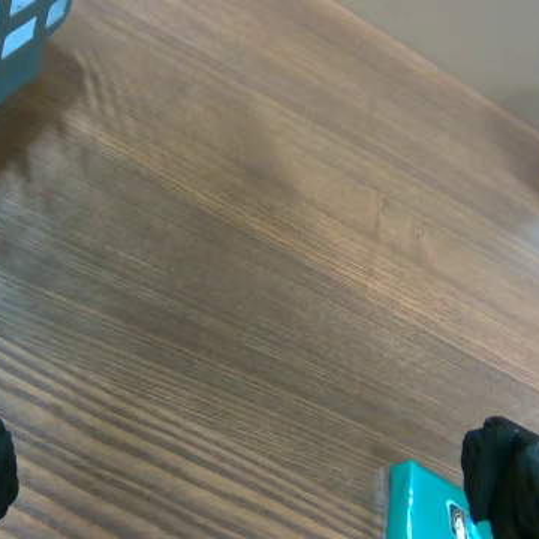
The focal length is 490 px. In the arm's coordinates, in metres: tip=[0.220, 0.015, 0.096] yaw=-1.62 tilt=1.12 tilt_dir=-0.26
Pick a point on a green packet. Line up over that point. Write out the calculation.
Green packet: at (427, 514)
Going straight down, the gripper lands at: (122, 521)
Error right in the image ≈ 0.129 m
Error up in the image ≈ 0.008 m
Image right, in the arm's axes = (cos(yaw), sin(yaw)) = (cos(-1.62), sin(-1.62)) = (-0.049, -0.999)
Image up, in the arm's axes = (-sin(yaw), cos(yaw)) = (0.999, -0.049)
Move = error right × image right + error up × image up = 0.129 × (-0.049, -0.999) + 0.008 × (0.999, -0.049) = (0.002, -0.129) m
New position = tip + move = (0.220, 0.015) + (0.002, -0.129) = (0.222, -0.114) m
Distance to move = √(0.002² + (-0.129)²) = 0.129 m
Already lined up (within 0.02 m)? 0.129 ≥ 0.02, so no
